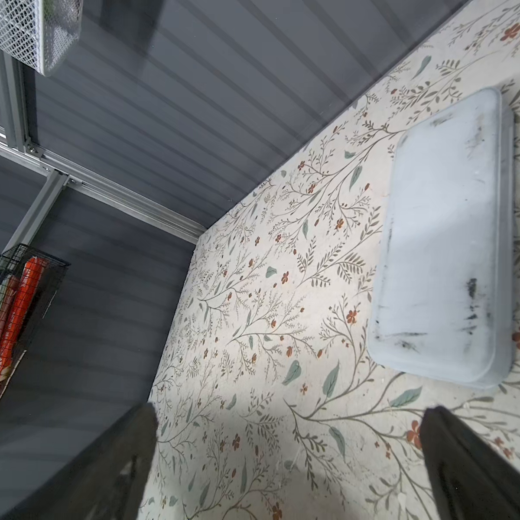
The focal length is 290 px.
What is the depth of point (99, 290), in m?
0.734
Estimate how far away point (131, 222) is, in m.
0.821
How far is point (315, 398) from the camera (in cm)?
28.4
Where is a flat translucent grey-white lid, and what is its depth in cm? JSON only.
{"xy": [445, 252], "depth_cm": 19.5}
